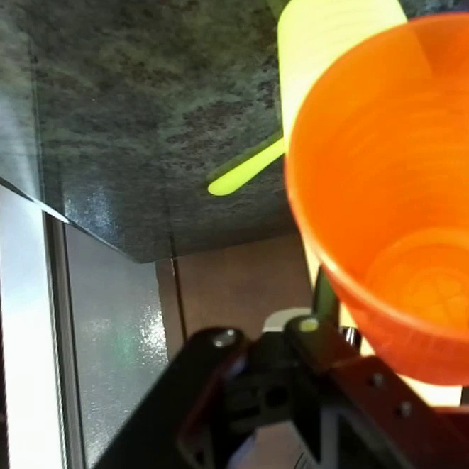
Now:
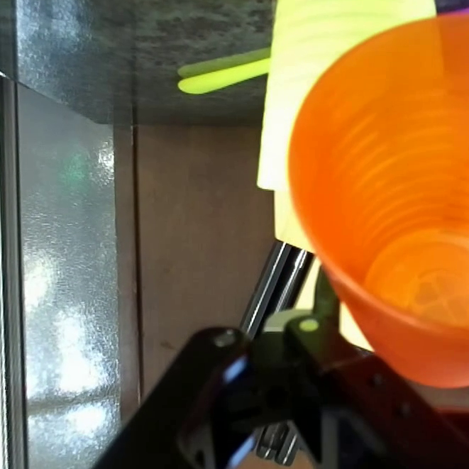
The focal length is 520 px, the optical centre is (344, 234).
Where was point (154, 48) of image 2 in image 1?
[183, 149]
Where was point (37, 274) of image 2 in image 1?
[97, 424]
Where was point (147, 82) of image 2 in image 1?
[180, 195]
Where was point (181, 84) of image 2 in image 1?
[211, 188]
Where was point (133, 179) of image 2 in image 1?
[179, 307]
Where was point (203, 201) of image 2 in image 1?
[246, 315]
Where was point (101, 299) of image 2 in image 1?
hidden
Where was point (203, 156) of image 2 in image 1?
[240, 272]
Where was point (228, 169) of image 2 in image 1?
[265, 279]
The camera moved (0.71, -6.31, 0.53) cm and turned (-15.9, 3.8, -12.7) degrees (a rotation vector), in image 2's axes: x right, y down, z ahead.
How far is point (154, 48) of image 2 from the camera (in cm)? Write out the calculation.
Match in image 1: (183, 149)
Lens distortion: small
Without the rotation = (183, 149) rotated by (15.9, -3.8, 12.7) degrees = (169, -57)
Shift in y = -57 - 48 = -105 px
Pixels from centre = -57 - 234 = -291 px
Depth = (focal length * move down - pixels from centre * move ahead) / shift = (520 * (-6.31) - (-291) * 0.53) / (-105) = (-3281.2 - (-154.23)) / (-105) = -3126.97 / (-105) = 29.8 cm
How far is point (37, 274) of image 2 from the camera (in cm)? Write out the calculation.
Match in image 1: (97, 424)
Lens distortion: small
Without the rotation = (97, 424) rotated by (15.9, -3.8, 12.7) degrees = (46, 216)
Shift in y = 216 - 274 = -58 px
Pixels from centre = 216 - 234 = -18 px
Depth = (focal length * move down - pixels from centre * move ahead) / shift = (520 * (-6.31) - (-18) * 0.53) / (-58) = (-3281.2 - (-9.54)) / (-58) = -3271.66 / (-58) = 56.4 cm
